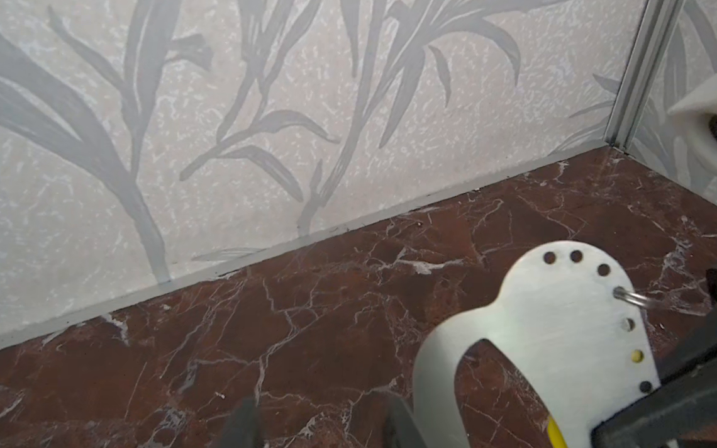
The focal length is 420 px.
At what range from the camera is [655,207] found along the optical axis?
650 millimetres

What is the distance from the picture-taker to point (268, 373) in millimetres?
459

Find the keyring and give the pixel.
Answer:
(562, 326)

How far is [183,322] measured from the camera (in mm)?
506

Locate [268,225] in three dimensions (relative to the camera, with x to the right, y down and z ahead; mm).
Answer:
(-132, 0, 602)

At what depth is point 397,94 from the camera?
0.581 m

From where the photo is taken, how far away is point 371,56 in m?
0.533

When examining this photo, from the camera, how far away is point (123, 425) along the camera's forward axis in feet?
1.372

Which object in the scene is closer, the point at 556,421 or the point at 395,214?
the point at 556,421

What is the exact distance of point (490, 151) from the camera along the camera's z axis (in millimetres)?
724

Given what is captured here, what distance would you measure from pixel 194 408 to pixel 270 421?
8.0 centimetres

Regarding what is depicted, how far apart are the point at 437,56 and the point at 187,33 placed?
32.9cm

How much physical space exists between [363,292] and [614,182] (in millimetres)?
443

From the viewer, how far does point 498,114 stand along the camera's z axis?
0.684m

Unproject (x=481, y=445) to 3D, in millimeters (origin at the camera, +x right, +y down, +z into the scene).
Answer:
(108, 183, 414)

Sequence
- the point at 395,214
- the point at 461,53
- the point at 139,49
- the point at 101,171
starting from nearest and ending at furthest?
the point at 139,49
the point at 101,171
the point at 461,53
the point at 395,214

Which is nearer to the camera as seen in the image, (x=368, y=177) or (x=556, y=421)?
(x=556, y=421)

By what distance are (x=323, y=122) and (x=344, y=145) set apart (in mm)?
50
